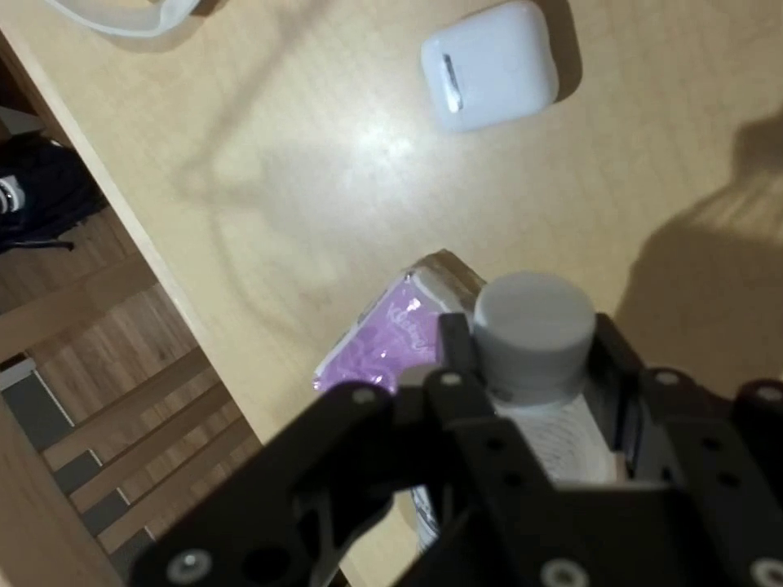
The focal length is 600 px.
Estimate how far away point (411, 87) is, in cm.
27.3
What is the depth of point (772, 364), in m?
0.26
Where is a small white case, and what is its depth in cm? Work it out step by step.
Pixel: (490, 70)
Edge pixels: (428, 85), (549, 49)
Apparent size = sqrt((549 - 428)^2 + (85 - 49)^2) = 126 px
Physical size: about 5.1 cm
Depth = focal length * physical size / apparent size = 600 * 5.1 / 126 = 24.3 cm
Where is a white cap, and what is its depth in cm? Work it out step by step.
Pixel: (533, 311)
Edge pixels: (534, 272), (534, 404)
Apparent size = 404 - 272 = 132 px
Physical size: about 3.7 cm
Depth = focal length * physical size / apparent size = 600 * 3.7 / 132 = 16.8 cm
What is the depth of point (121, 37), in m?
0.33
